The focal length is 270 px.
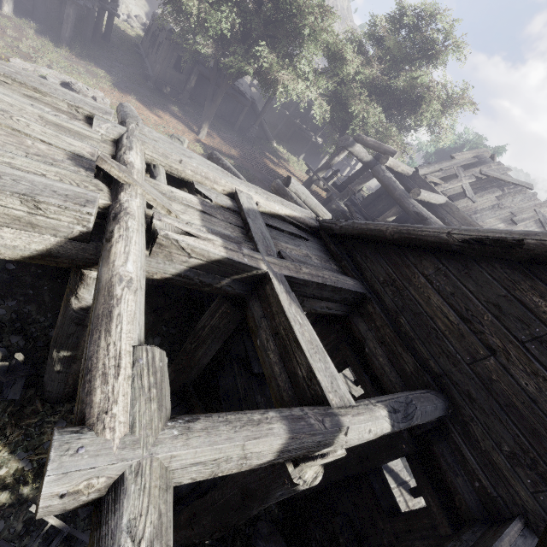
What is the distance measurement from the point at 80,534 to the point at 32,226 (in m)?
4.95

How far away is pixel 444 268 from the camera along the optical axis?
15.1 feet

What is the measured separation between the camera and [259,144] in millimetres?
24484

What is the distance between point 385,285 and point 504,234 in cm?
199

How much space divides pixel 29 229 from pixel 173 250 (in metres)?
1.33

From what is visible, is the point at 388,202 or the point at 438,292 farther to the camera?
the point at 388,202

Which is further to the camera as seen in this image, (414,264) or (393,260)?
(393,260)

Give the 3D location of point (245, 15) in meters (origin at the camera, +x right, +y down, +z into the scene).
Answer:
(-1.26, -11.73, 12.45)

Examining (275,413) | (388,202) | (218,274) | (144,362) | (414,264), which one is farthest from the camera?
(388,202)

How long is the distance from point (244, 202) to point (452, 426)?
16.1 ft

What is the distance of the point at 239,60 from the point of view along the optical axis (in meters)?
13.6

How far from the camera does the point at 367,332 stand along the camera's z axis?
5.24 m

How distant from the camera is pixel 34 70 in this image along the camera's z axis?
1053 cm

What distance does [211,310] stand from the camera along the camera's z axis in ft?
15.2

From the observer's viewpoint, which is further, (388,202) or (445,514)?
(388,202)

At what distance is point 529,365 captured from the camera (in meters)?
3.53

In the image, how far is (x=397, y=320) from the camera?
5004 mm

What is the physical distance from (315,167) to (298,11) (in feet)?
54.1

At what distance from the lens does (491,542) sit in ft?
9.27

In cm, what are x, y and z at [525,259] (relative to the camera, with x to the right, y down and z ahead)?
(340, -19, 370)

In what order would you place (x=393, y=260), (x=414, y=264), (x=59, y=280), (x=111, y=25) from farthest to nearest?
1. (x=111, y=25)
2. (x=59, y=280)
3. (x=393, y=260)
4. (x=414, y=264)

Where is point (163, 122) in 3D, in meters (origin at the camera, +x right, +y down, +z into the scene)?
(-6.17, -8.47, 15.36)

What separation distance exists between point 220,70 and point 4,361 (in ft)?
56.2
